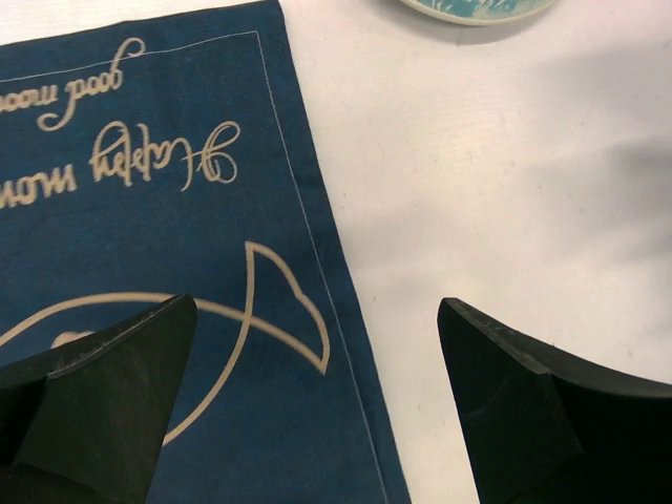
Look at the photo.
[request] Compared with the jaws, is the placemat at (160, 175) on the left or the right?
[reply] For the placemat, it's left.
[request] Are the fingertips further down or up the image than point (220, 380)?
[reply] In the image, the fingertips appear further up.
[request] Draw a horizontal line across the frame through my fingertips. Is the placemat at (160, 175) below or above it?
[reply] The placemat at (160, 175) appears above the fingertips in the frame.
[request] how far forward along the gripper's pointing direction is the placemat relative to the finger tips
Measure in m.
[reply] About 0.113 meters.
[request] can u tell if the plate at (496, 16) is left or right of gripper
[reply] right
